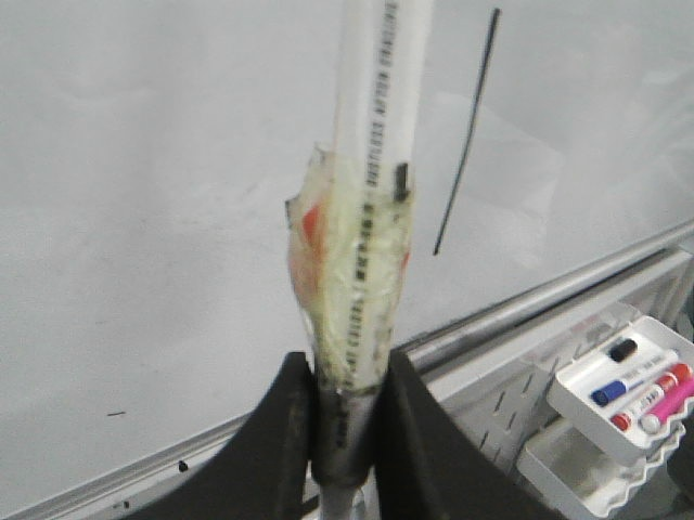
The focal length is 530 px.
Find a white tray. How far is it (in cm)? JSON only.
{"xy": [579, 481], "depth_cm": 48.4}
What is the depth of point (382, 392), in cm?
9.7
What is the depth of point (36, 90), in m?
0.10
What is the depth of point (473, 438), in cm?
40.0
